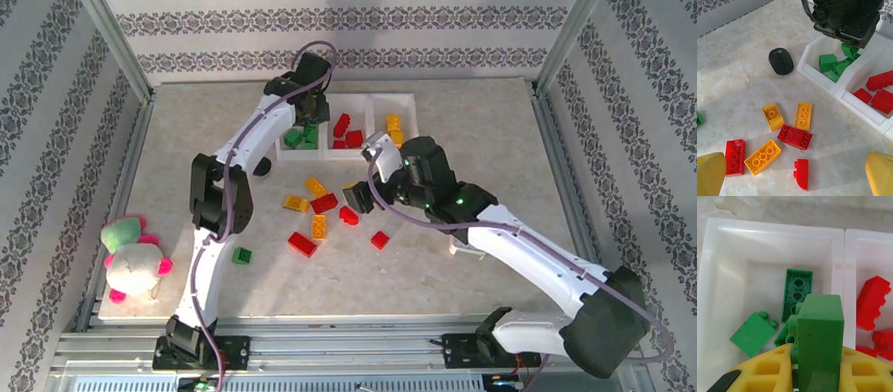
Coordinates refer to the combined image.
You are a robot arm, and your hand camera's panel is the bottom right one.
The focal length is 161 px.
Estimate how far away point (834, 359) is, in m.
0.067
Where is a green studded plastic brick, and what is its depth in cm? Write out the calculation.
Position in the image: (820, 331)
Opposite edges: (797, 342), (842, 344)
Apparent span = √((842 − 797)² + (344 − 342)²) = 45 px
True span ≈ 1.8 cm
Distance from the camera = focal length × true span / apparent span = 161 × 1.8 / 45 = 6.4 cm
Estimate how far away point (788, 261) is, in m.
0.203
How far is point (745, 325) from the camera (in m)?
0.170
